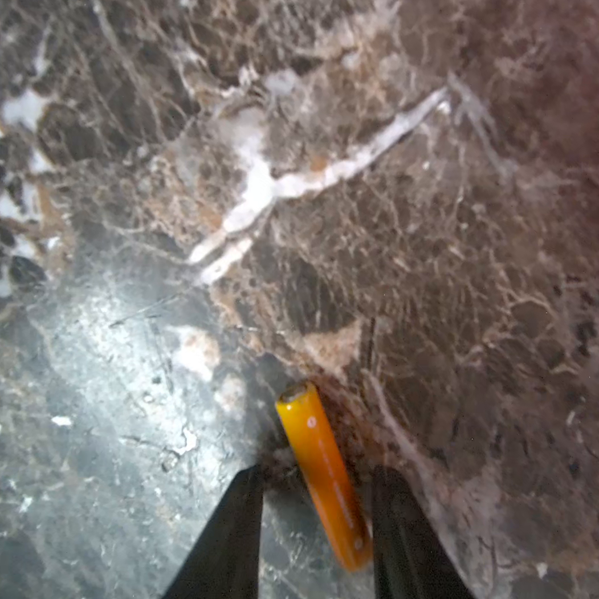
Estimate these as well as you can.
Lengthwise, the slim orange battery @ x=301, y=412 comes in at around 0.04 m.
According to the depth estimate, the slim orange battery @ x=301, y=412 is 0.09 m from the camera.
